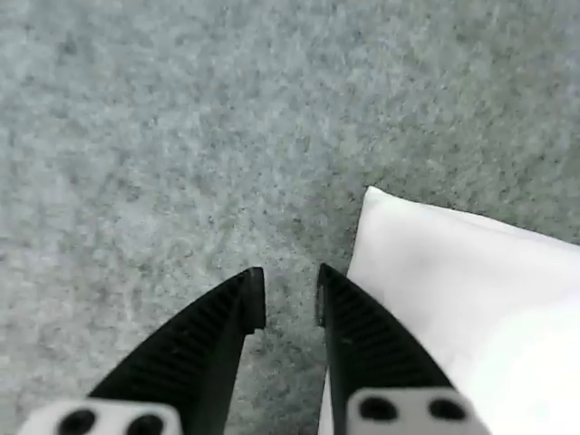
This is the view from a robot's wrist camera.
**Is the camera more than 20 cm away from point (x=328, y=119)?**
No.

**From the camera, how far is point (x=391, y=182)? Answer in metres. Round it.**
0.13 m.

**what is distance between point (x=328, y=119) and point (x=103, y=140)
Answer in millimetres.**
67 mm.

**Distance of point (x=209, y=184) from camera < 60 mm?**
No.

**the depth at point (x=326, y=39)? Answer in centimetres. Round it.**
12 cm.

